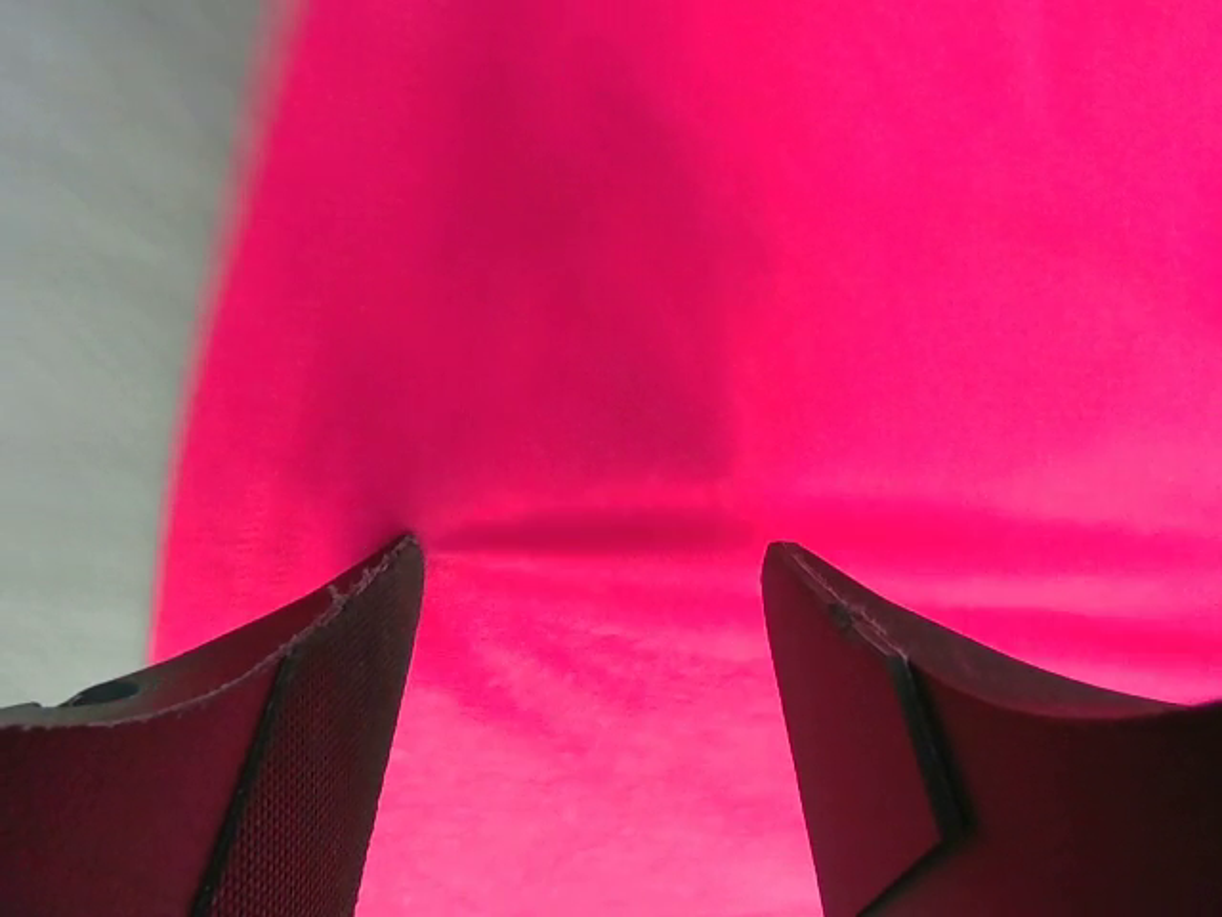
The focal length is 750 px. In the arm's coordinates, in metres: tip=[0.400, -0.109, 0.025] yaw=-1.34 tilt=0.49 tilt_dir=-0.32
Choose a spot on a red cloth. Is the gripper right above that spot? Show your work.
Red cloth: pixel (621, 295)
Where the gripper would land: (589, 542)
Offset right in the picture ≈ 0.008 m
Offset up in the picture ≈ 0.050 m
Picture right, in the arm's axes = (cos(yaw), sin(yaw)) = (cos(-1.34), sin(-1.34)) = (0.229, -0.973)
Picture up, in the arm's axes = (-sin(yaw), cos(yaw)) = (0.973, 0.229)
Move = offset right × picture right + offset up × picture up = 0.008 × (0.229, -0.973) + 0.050 × (0.973, 0.229) = (0.050, 0.004) m
Goal = tip + move = (0.400, -0.109) + (0.050, 0.004) = (0.450, -0.105) m
Distance to move = √(0.050² + 0.004²) = 0.050 m
Lined up (within 0.02 m)? 0.050 ≥ 0.02, so no
